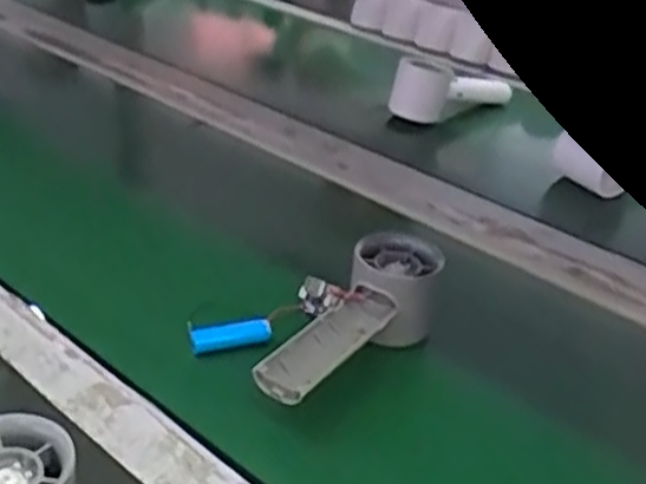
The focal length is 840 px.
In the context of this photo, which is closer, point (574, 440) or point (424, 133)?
point (574, 440)

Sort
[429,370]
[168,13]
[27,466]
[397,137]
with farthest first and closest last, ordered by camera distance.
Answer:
[168,13]
[397,137]
[429,370]
[27,466]

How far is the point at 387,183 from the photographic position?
2.492ft

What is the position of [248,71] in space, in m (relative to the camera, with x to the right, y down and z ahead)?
(-0.130, -0.299, 1.466)

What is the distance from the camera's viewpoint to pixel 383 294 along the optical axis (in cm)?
52.7

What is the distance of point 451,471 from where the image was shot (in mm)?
616

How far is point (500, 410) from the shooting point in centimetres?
61.6

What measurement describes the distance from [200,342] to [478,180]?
1.840 feet

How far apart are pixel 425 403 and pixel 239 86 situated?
98.0 cm

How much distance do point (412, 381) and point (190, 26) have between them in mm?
921

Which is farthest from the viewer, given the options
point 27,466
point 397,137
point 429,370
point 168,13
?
point 168,13

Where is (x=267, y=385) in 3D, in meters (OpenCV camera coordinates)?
(-0.030, 0.079, 0.459)

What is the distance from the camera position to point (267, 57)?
4.815 ft

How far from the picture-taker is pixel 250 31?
137.0 centimetres

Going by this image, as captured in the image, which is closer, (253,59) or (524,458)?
(524,458)

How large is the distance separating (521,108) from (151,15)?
67.0 cm

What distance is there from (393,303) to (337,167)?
0.257 m

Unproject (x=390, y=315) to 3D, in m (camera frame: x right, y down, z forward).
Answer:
(0.041, 0.045, 0.518)

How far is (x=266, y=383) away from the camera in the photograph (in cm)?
46.0

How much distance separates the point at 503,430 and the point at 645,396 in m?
0.160

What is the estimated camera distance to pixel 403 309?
528 millimetres

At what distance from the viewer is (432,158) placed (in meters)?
0.933

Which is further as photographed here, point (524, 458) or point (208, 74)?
point (208, 74)
